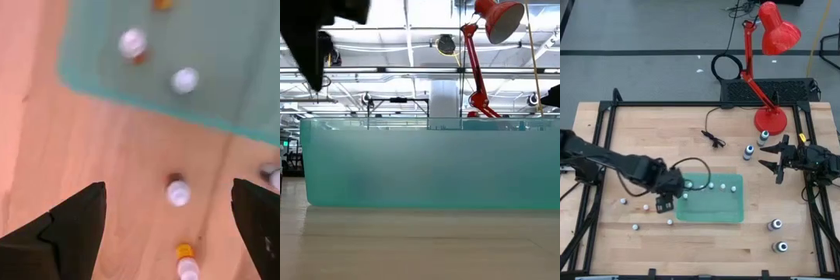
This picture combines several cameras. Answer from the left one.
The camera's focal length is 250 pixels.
how far sideways is the tiny bottle at [178, 191] from the tool tip
(Unit: cm)
=> 2.0 right
Is the gripper going to be short of the tiny bottle at [178, 191] even after moving 5 cm in the direction it points? Return a boolean.
=> True
Vertical misalignment, gripper frame, to the tiny bottle at [178, 191]: how much and which way? (Unit: cm)
=> 6.3 down
